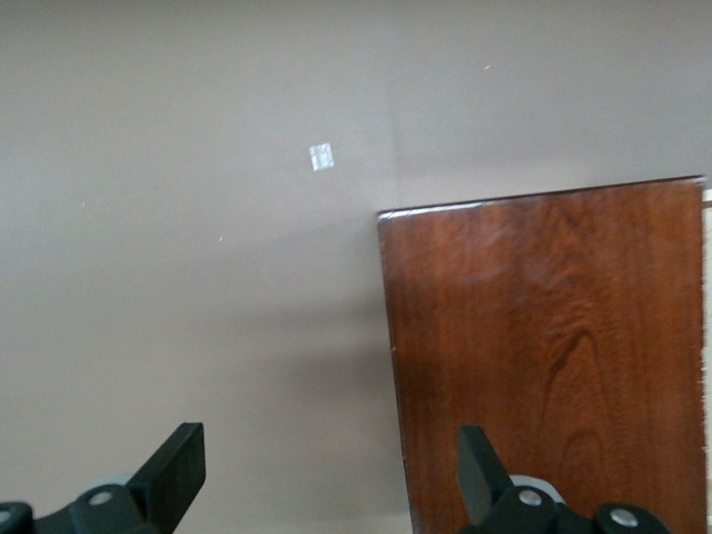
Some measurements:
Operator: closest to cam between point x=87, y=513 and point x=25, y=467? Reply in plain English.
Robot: Going with point x=87, y=513.
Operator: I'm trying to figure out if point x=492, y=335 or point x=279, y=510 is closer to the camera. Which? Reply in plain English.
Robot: It looks like point x=492, y=335 is nearer.
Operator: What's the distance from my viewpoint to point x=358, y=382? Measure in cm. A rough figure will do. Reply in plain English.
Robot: Approximately 57 cm.
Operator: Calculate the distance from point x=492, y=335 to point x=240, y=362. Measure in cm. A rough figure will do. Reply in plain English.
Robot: Best guess: 35 cm.
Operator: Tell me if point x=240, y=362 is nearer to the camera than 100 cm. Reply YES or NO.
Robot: YES
